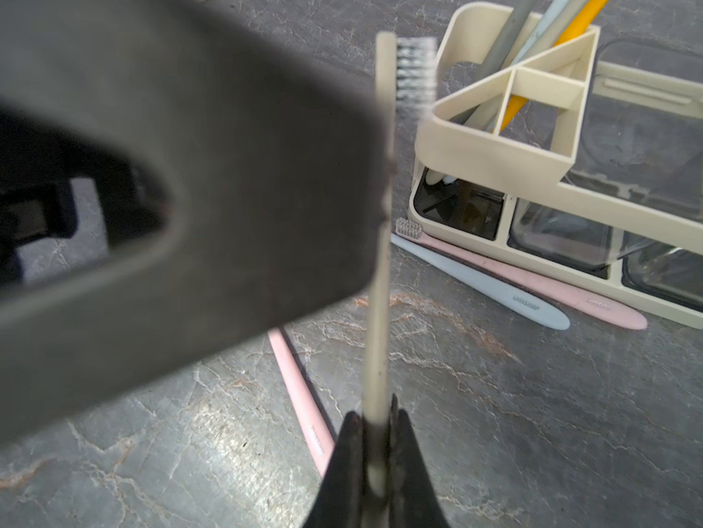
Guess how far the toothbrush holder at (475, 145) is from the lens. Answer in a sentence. Judging by eye, the toothbrush holder at (475, 145) is 137 mm from the camera.
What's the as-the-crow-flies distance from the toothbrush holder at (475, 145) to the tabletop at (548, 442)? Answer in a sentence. The 3D distance between the toothbrush holder at (475, 145) and the tabletop at (548, 442) comes to 181 mm.
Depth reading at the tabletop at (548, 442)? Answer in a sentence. Relative to the camera, the tabletop at (548, 442) sits at a depth of 193 mm.
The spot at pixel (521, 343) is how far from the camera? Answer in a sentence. Along the camera's viewing axis, the spot at pixel (521, 343) is 212 mm out.
